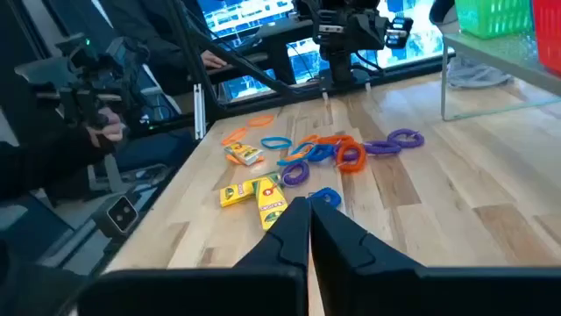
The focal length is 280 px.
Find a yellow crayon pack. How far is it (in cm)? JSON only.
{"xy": [272, 202], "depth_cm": 37.2}
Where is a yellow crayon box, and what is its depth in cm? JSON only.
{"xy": [237, 193], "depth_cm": 42.2}
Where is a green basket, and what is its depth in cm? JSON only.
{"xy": [492, 17], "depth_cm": 32.9}
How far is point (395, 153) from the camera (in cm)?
42.8
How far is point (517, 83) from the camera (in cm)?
52.1
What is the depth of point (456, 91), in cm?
56.0
